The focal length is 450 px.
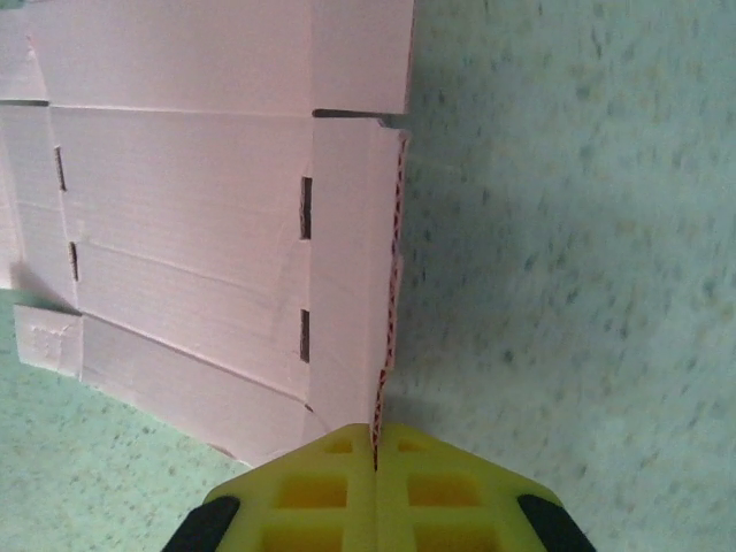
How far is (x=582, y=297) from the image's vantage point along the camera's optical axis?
138 millimetres

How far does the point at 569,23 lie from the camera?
13.2 cm

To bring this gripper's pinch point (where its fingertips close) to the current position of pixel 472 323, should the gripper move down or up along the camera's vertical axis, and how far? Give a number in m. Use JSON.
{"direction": "up", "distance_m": 0.020}

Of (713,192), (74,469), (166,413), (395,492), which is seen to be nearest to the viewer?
(395,492)

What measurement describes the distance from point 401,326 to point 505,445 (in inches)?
2.10

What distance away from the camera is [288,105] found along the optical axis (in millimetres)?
142

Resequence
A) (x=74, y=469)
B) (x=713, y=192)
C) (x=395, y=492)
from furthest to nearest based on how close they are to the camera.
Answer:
(x=74, y=469) > (x=713, y=192) > (x=395, y=492)

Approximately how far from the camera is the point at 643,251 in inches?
5.12

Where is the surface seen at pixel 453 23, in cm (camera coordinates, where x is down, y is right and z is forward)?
(-8.4, 2.7, 14.5)

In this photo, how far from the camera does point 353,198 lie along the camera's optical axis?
135 millimetres

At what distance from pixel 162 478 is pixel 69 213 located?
139 mm

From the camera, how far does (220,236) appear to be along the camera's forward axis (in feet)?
0.559

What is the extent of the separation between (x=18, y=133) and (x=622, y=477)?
296 millimetres

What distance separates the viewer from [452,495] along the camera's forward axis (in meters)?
0.072

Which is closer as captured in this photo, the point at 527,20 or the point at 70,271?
the point at 527,20

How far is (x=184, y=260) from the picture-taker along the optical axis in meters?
0.184

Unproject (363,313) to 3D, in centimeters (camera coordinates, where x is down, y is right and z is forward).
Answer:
(1.0, -0.2, 14.1)

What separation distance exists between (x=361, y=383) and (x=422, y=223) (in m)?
0.058

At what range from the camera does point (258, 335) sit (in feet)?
0.562

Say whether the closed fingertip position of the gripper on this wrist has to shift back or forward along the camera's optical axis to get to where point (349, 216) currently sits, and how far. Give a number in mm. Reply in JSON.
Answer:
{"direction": "forward", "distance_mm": 44}

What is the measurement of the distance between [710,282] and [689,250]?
1.0 cm

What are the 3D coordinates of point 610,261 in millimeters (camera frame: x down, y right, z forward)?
(-6, 72, 134)

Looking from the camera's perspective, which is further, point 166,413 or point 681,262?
point 166,413

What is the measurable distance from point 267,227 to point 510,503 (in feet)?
0.397

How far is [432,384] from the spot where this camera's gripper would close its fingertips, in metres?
0.070

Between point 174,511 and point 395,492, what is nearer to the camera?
point 395,492

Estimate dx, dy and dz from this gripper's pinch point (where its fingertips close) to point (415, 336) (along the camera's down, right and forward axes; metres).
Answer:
(-0.015, 0.015, 0.068)
